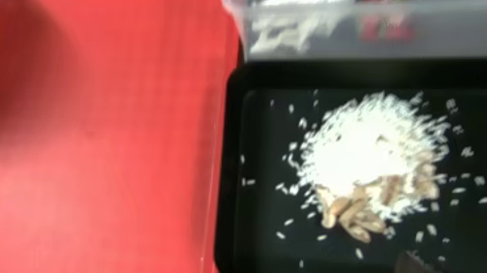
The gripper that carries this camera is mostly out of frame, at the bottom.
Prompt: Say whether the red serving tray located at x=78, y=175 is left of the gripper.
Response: Yes

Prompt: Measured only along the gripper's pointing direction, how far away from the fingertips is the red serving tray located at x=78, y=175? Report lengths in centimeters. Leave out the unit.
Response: 27.8

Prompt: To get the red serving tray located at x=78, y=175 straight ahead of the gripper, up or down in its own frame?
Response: down

